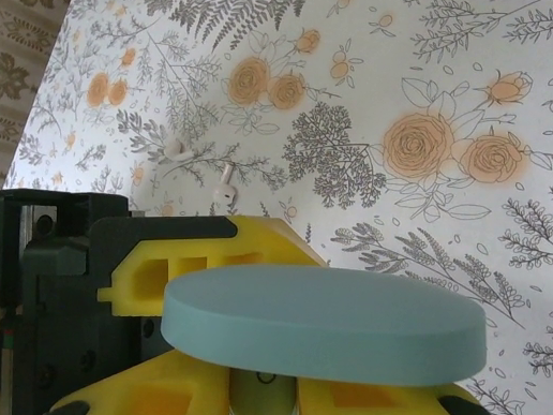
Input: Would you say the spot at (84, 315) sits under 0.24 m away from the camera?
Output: Yes
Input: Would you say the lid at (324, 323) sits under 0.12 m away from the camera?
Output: Yes
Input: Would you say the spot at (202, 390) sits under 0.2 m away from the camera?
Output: Yes
